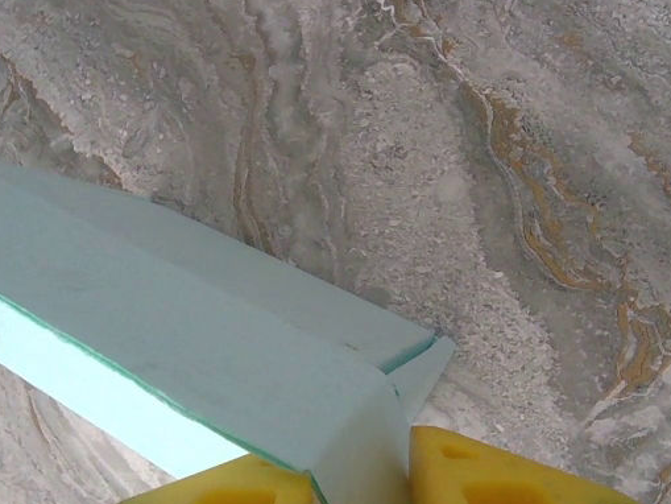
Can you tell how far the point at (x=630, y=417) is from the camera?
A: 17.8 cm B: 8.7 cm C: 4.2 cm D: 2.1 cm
A
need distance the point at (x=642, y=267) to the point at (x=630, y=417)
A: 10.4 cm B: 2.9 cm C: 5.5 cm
C
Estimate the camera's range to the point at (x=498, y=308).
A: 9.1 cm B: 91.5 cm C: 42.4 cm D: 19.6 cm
D
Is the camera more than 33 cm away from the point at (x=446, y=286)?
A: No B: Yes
A
